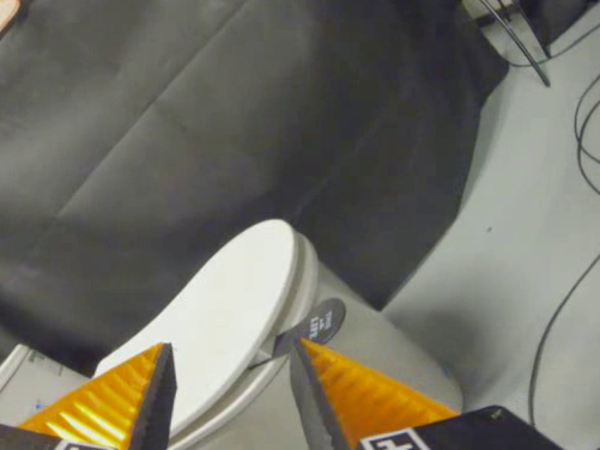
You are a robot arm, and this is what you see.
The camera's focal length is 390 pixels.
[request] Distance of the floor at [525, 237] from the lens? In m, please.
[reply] 0.483 m from the camera.
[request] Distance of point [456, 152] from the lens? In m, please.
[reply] 0.727 m from the camera.
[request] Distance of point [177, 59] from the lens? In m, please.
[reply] 0.553 m from the camera.
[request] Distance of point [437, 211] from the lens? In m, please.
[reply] 0.721 m from the camera.
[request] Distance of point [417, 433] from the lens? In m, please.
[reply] 0.076 m from the camera.
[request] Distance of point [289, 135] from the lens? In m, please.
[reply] 0.626 m from the camera.
